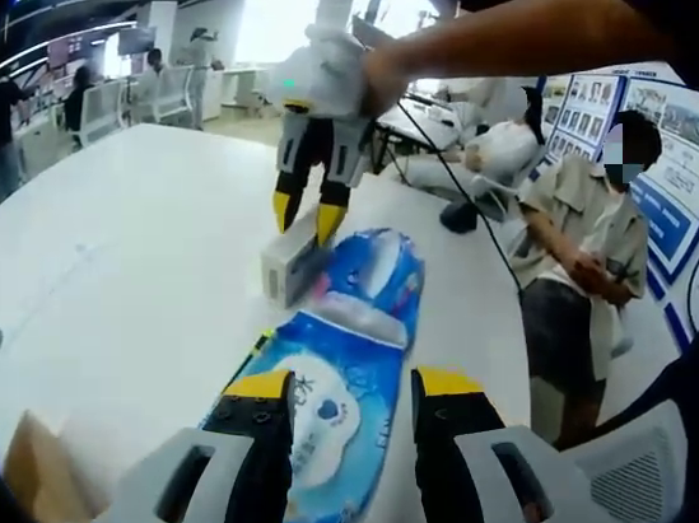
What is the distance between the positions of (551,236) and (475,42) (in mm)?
769

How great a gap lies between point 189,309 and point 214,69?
4.307m

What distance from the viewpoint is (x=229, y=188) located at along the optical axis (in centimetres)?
41.3

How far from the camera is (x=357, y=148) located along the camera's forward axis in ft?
0.738

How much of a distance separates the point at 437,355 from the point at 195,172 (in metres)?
0.505

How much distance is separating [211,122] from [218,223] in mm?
3720

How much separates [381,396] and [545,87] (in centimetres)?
438.5

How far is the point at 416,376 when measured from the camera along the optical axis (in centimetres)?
10.7

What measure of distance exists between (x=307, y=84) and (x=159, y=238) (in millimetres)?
275

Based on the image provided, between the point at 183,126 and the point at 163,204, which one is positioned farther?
the point at 183,126

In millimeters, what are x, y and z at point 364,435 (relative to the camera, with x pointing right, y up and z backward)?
(10, -119, -156)

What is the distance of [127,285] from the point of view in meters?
0.227

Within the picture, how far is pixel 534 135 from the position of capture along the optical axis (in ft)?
3.781

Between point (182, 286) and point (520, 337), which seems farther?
point (520, 337)

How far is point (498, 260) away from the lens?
41.3cm

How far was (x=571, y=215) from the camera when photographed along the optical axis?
65.0 centimetres

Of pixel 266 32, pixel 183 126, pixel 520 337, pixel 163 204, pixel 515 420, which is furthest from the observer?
pixel 266 32

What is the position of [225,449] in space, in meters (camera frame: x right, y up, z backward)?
(-0.031, -0.048, -0.050)

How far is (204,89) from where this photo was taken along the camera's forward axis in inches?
96.06

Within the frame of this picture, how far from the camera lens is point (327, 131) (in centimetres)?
25.2

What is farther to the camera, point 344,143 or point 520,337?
point 520,337

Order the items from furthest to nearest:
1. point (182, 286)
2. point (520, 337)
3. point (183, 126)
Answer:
point (183, 126) > point (520, 337) > point (182, 286)

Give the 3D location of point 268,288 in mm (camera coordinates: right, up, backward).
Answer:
(-79, -26, -252)
